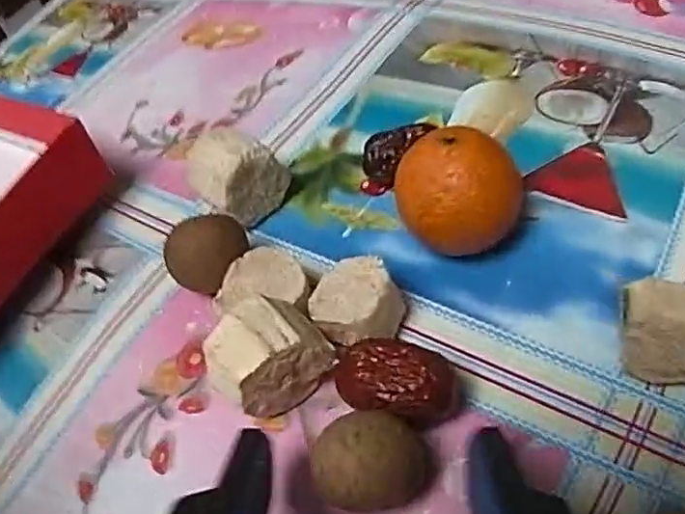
Operator: Passing an item from the spot of the round brown fruit at [204, 248] to the spot of the orange at [455, 182], which image direction does it move: left or right?
Robot: right
Operator: To carry the round brown fruit at [204, 248] over to the orange at [455, 182], should the arm head toward the right side of the frame?
Robot: yes
